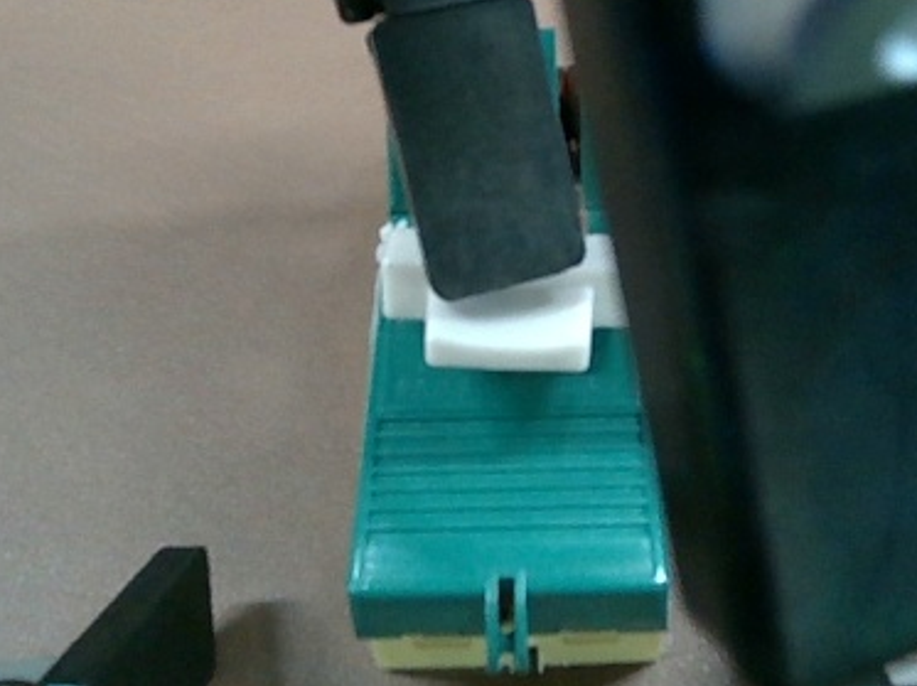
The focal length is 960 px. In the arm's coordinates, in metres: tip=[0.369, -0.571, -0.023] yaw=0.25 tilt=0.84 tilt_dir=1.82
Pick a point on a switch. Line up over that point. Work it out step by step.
Switch: at (507, 510)
Where the gripper would land: (488, 609)
Offset right in the image ≈ 0.005 m
Offset up in the image ≈ -0.003 m
Image right, in the arm's axes = (cos(yaw), sin(yaw)) = (cos(0.25), sin(0.25)) = (0.969, 0.247)
Image up, in the arm's axes = (-sin(yaw), cos(yaw)) = (-0.247, 0.969)
Move = offset right × image right + offset up × image up = 0.005 × (0.969, 0.247) + (-0.003) × (-0.247, 0.969) = (0.006, -0.002) m
Goal = tip + move = (0.369, -0.571) + (0.006, -0.002) = (0.375, -0.573) m
Length of the move = √(0.006² + (-0.002)²) = 0.006 m
Lined up before the move (within 0.02 m)? 0.006 < 0.02, so yes
